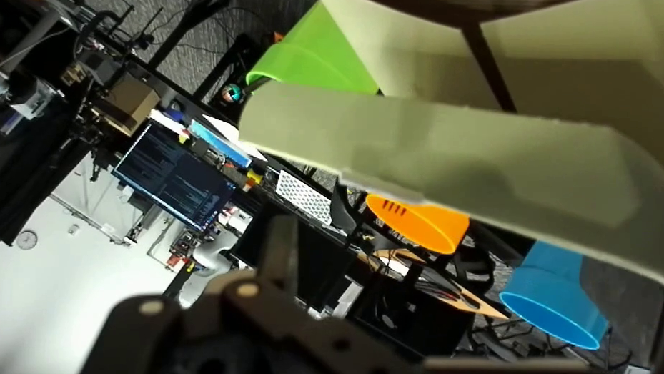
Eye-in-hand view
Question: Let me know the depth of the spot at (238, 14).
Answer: 2843 millimeters

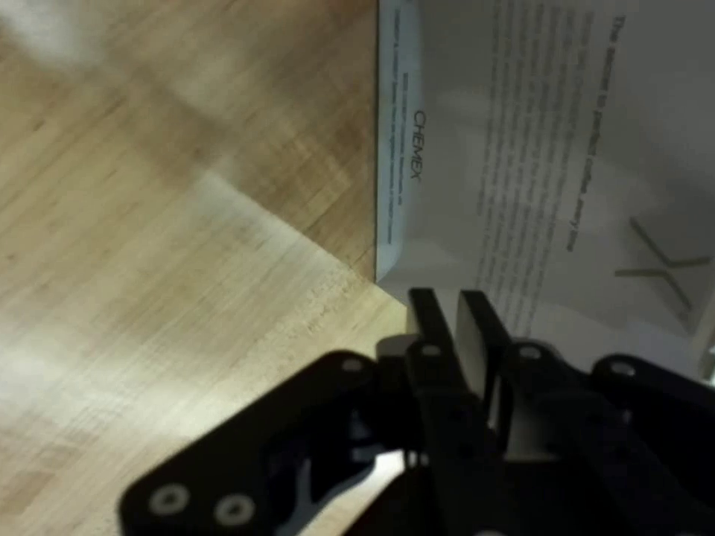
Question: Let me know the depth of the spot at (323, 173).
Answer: 223 millimeters

